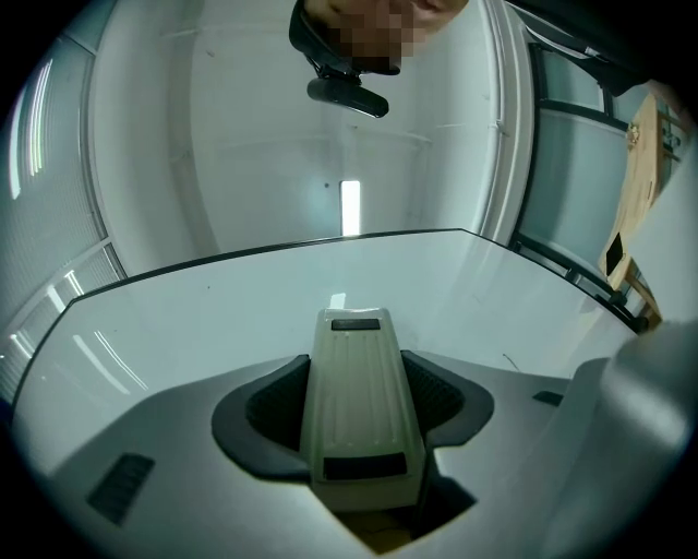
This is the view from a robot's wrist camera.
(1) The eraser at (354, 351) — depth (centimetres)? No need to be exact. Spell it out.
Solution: nine centimetres
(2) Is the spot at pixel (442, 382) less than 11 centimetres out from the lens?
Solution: yes
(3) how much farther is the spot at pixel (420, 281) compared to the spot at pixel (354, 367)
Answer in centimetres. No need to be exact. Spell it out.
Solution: twelve centimetres
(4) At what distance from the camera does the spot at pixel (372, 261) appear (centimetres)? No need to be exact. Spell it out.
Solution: twenty-three centimetres
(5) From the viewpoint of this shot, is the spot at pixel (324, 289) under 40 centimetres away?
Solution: yes
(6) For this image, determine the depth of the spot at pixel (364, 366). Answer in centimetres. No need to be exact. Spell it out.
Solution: eight centimetres
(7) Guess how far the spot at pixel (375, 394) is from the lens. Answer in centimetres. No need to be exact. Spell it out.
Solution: seven centimetres
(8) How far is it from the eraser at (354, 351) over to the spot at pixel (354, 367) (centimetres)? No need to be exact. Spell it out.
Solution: one centimetre
